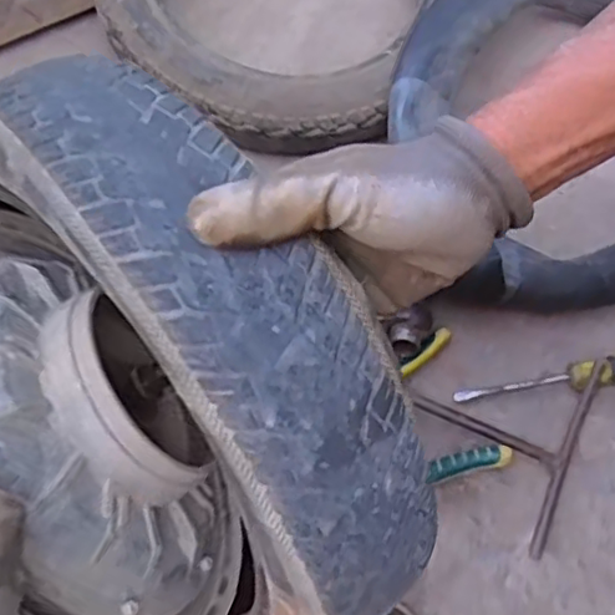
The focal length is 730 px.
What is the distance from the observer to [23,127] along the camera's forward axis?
12.54 inches

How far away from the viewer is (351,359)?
29.8cm

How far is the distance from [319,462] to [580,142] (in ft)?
0.57

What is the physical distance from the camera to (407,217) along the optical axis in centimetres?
28.8

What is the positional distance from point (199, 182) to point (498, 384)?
37.3 cm

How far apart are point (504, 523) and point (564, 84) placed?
0.37m

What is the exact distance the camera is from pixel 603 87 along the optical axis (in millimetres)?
296

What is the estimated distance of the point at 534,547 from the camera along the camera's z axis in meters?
0.55

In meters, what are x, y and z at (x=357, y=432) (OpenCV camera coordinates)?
(0.021, 0.049, 0.301)

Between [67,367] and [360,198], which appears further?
[67,367]

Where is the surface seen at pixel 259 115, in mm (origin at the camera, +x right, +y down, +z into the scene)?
(-40, -161, 603)

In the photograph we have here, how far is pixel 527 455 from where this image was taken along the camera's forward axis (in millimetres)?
561

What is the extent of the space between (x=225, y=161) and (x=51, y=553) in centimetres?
18.3

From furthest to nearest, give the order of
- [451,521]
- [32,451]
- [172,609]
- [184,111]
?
1. [451,521]
2. [172,609]
3. [32,451]
4. [184,111]

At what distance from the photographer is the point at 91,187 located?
29.2cm

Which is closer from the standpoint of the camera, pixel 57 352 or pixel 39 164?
pixel 39 164

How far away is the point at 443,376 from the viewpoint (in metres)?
0.59

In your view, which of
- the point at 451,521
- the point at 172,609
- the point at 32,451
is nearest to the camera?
the point at 32,451

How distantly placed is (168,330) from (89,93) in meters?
0.11

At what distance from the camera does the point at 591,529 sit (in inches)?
21.67

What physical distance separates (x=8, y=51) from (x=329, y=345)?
1.870 feet

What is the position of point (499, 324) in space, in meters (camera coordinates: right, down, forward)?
(0.162, 0.015, 0.605)

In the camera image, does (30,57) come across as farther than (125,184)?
Yes
